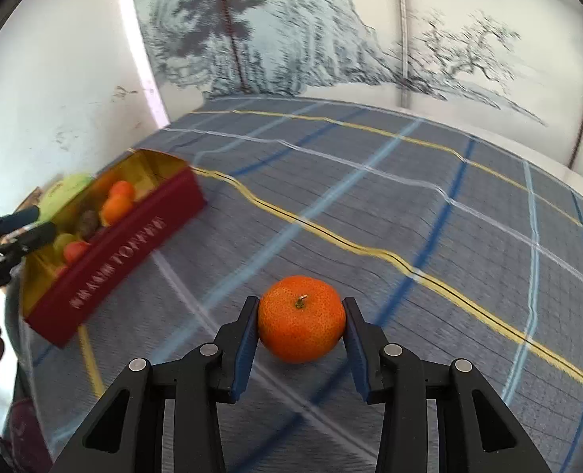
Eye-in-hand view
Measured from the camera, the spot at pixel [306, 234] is 20 cm away.
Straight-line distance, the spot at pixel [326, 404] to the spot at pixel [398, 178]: 22 cm.
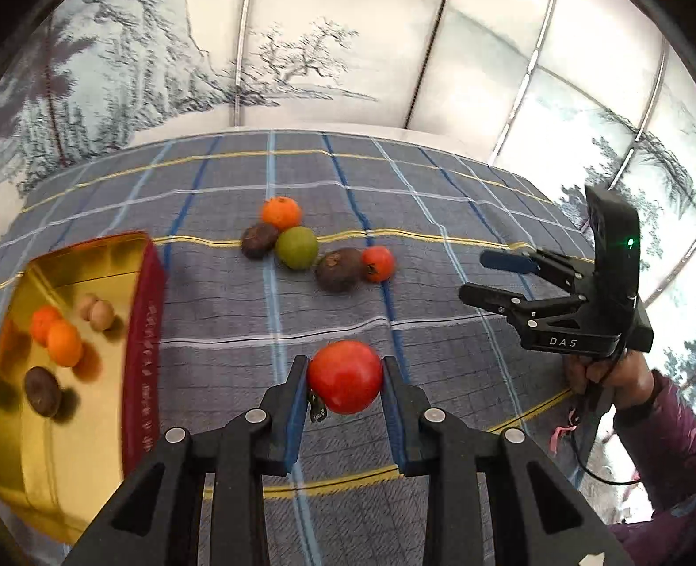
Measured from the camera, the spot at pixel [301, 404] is 9 cm away.
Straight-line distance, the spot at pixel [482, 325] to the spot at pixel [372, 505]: 19 cm.
